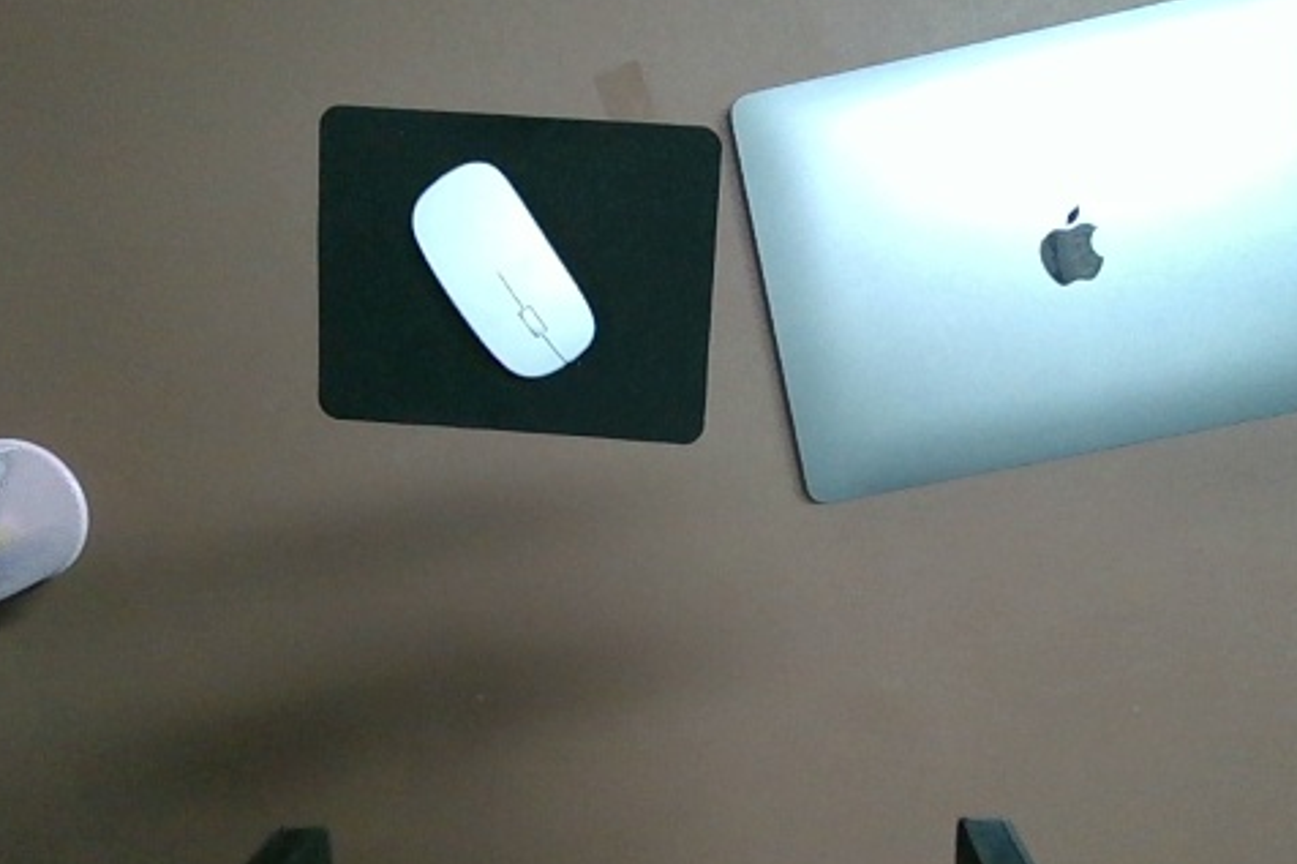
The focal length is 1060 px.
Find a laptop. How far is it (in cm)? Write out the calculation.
Location: (1074, 238)
Endpoints: (1035, 32), (1121, 446)
Apparent span = sqrt((1121 - 1035)**2 + (446 - 32)**2) = 423 px
Actual span ~ 21.0 cm
Distance = focal length * actual span / apparent span = 1060 * 21.0 / 423 = 52.6 cm
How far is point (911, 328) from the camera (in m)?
0.537
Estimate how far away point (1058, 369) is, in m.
0.538
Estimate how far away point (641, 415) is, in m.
0.558
